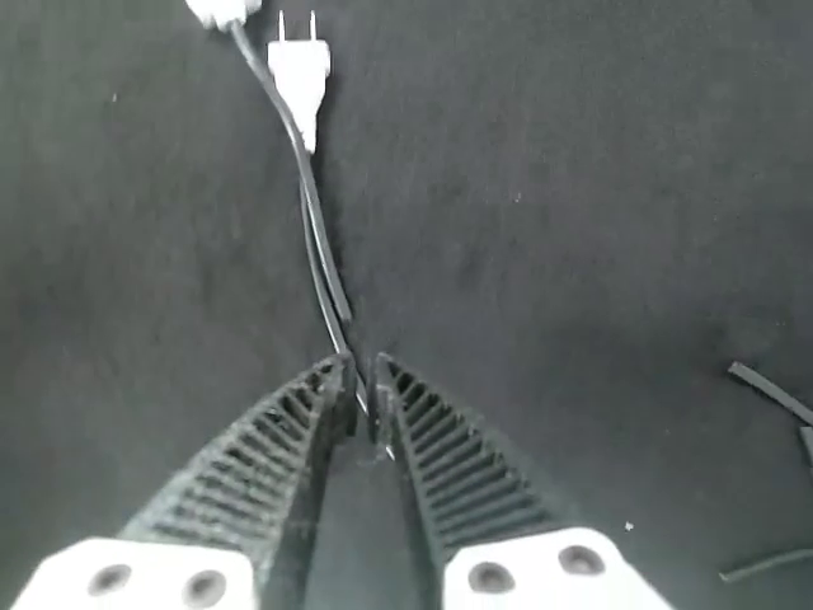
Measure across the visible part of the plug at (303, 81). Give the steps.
Actual size ≈ 1.9 cm
Edge pixels: (275, 81), (324, 81)
Size in the image = 324 - 275 = 49 px
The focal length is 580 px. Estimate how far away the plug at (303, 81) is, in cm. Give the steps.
Depth = focal length * actual size / size in the image = 580 * 1.9 / 49 = 22.5 cm
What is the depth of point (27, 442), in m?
0.22
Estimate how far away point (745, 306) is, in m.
0.22
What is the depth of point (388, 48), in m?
0.23
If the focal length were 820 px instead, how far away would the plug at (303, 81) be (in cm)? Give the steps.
Depth = focal length * actual size / size in the image = 820 * 1.9 / 49 = 31.8 cm
